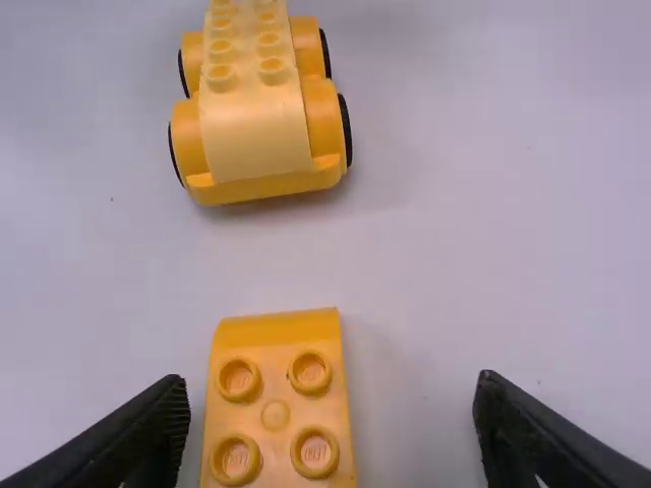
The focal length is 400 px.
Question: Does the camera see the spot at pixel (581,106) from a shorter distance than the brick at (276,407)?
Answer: no

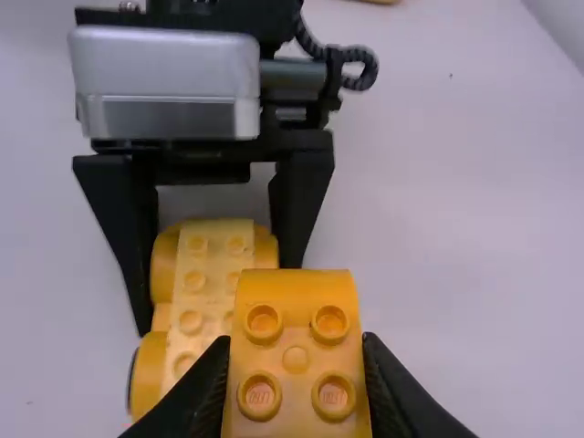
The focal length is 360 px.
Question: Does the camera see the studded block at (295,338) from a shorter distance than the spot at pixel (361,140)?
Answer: yes

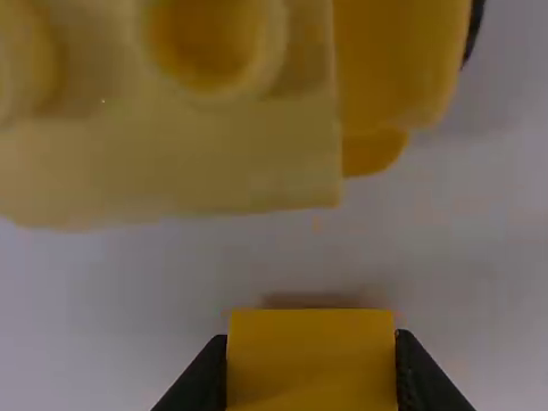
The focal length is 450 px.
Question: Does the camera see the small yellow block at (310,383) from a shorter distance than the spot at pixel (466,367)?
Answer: yes

